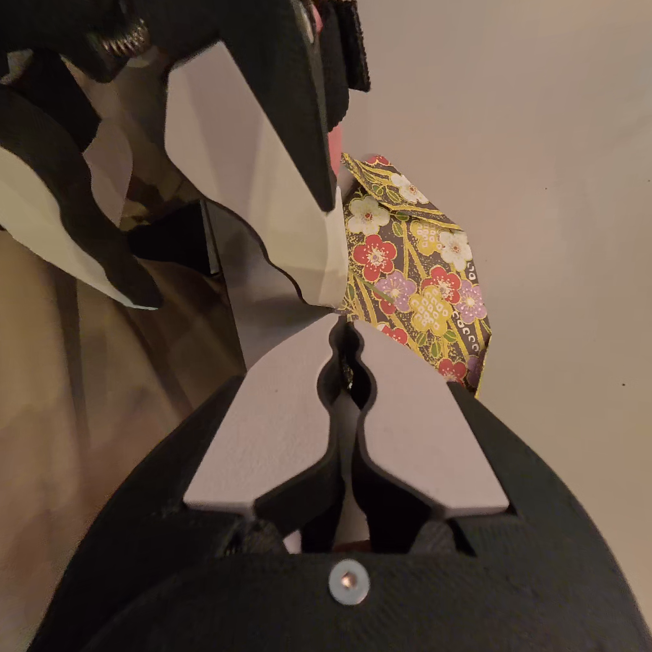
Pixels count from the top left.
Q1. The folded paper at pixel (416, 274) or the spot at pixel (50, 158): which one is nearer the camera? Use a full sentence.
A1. Comparing the folded paper at pixel (416, 274) and the spot at pixel (50, 158), the smaller distance from the camera belongs to the spot at pixel (50, 158).

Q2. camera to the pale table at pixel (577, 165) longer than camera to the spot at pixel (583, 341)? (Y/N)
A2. Y.

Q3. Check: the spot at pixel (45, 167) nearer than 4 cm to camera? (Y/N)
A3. N.

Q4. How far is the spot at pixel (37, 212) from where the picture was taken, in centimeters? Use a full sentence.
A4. The camera sees the spot at pixel (37, 212) at a depth of 10.6 cm.

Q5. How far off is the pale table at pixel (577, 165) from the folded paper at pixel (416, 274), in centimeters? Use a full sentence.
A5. A straight line from the folded paper at pixel (416, 274) to the pale table at pixel (577, 165) would be 14.1 cm long.

